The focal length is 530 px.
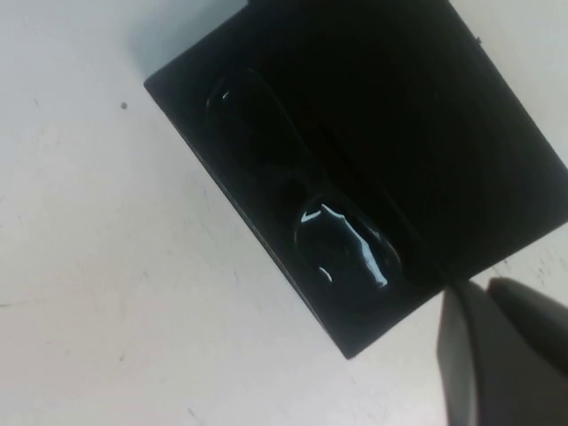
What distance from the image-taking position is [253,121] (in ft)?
0.83

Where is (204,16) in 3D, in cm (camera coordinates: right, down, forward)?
(-3.8, -10.8, 28.7)

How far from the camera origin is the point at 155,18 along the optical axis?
286 millimetres

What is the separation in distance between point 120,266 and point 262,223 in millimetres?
85

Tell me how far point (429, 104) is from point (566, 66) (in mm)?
107

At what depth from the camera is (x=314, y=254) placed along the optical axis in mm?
256

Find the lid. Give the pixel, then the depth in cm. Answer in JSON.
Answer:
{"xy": [426, 124], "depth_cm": 24.6}

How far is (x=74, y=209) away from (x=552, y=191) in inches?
9.27

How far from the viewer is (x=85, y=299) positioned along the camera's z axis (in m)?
0.28

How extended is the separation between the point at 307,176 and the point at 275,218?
0.084 feet

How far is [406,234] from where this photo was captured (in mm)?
253

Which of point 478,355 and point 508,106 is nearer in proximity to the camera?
point 478,355

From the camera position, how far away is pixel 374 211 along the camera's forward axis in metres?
0.25

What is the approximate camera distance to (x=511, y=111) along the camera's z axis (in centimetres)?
24.1

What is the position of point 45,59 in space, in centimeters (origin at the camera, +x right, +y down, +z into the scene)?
(-12.2, -8.4, 28.4)

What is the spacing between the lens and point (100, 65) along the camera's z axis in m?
0.28
